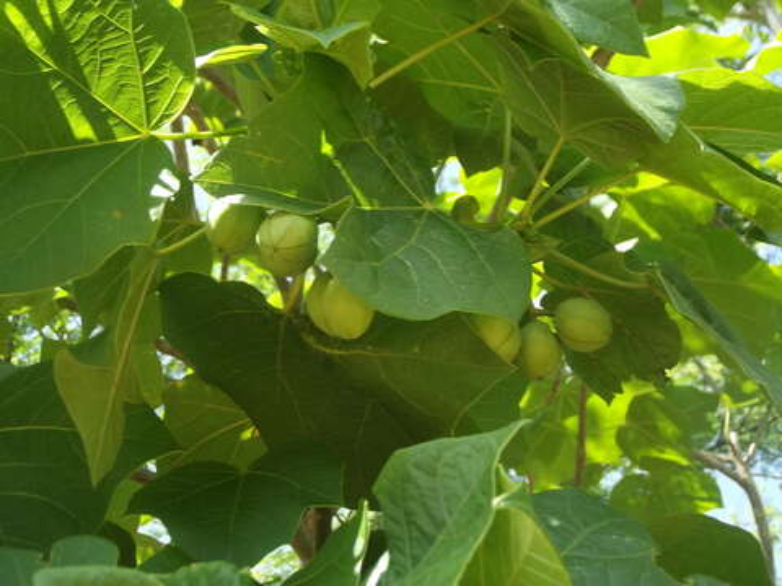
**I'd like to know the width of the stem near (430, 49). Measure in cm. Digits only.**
0.3

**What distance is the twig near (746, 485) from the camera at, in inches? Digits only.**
49.1

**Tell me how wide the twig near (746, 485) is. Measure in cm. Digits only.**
1.1

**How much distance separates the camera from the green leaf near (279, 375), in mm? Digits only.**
823

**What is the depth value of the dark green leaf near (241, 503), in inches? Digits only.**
30.4

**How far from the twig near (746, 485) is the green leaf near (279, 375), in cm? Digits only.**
52.8

